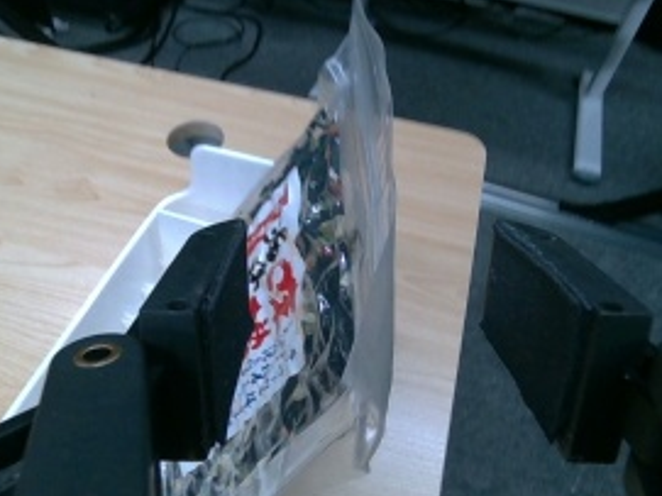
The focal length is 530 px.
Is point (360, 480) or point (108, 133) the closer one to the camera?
point (360, 480)

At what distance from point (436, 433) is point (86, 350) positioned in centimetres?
28.8

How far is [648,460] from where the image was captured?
0.071m

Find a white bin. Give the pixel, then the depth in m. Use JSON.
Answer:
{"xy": [157, 223], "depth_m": 0.339}

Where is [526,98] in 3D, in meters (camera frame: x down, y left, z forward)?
(-0.439, -0.575, 1.564)

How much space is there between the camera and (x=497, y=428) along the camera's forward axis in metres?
0.981

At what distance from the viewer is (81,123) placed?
0.468 meters

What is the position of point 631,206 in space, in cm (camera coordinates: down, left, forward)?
(-9.2, -66.5, 118.1)

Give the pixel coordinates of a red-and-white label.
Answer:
(274, 294)

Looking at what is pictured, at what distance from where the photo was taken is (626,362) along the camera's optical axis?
0.076 metres

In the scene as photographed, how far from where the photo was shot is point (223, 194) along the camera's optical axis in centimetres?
34.3

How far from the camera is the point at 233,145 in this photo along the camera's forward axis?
46.3cm

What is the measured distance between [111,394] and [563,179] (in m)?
1.457

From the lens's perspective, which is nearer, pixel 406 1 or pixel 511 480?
pixel 511 480

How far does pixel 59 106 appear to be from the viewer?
1.580ft

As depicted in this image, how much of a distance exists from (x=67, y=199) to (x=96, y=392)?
39.8 cm

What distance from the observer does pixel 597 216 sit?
123.7 cm

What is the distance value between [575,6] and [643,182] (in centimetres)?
50.7

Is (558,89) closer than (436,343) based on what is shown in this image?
No
